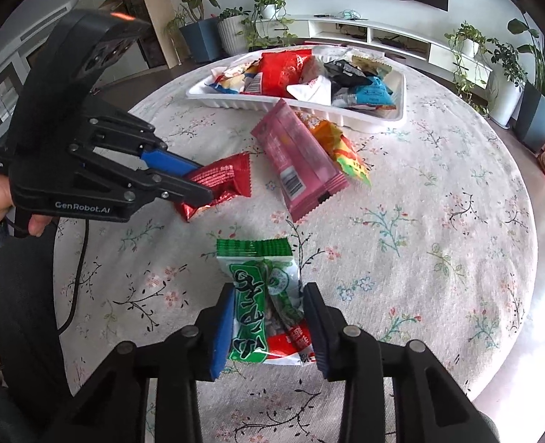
I wonder if the spot at (348,299) is further away from the camera than the spot at (332,367). (yes/no)
yes
Is the gap between the camera and the spot at (312,416) smaller than 0.2 m? (yes/no)
yes
Which is nearest the camera out of the spot at (111,148) and the spot at (284,351)?
The spot at (284,351) is closest.
What distance separates the spot at (334,323) from the camera?
The camera is 0.082 m from the spot at (334,323).
If I'm looking through this camera, how far away is the spot at (414,302)?
It's roughly 0.112 m from the lens.
Can you estimate how far the spot at (348,299) is from the spot at (111,148)?
Just about 0.197 m.
